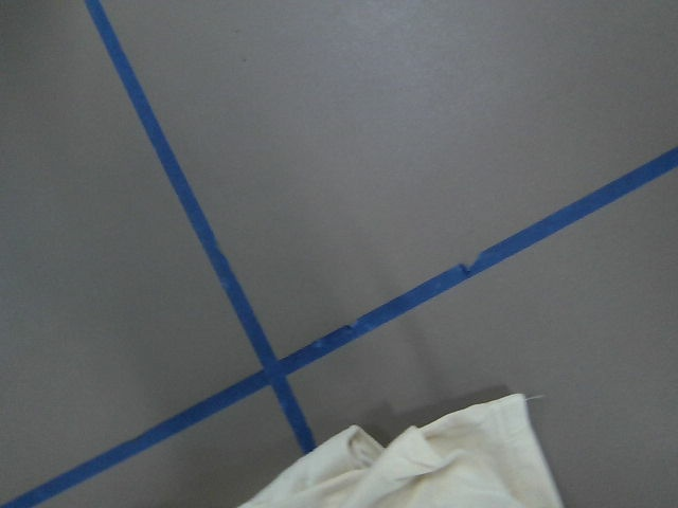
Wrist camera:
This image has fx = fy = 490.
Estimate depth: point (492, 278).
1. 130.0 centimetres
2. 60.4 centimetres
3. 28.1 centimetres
3
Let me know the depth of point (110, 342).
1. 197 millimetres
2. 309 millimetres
2
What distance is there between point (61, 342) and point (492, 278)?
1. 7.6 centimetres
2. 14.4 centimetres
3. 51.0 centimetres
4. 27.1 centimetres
4
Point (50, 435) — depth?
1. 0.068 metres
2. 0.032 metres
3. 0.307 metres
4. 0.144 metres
3
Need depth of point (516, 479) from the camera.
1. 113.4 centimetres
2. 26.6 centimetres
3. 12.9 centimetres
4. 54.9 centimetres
2
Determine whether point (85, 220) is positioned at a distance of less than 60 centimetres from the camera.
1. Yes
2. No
1
